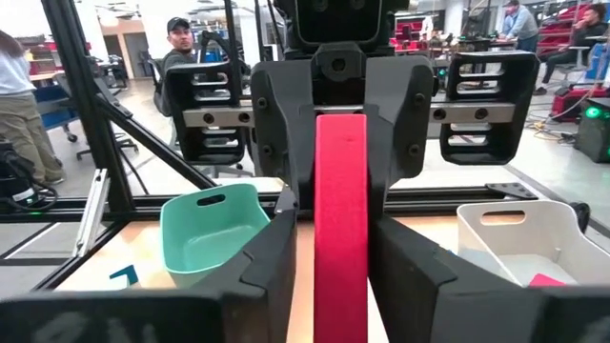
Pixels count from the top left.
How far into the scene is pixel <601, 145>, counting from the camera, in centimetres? 253.9 centimetres or so.
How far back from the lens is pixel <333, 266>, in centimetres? Depth: 8.4 centimetres.
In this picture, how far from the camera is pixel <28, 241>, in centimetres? Estimated at 208.2 centimetres.
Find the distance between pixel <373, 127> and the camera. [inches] About 4.5 inches.
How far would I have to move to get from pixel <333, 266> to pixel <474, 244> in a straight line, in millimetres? roughly 329 millimetres
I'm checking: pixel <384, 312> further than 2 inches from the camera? Yes
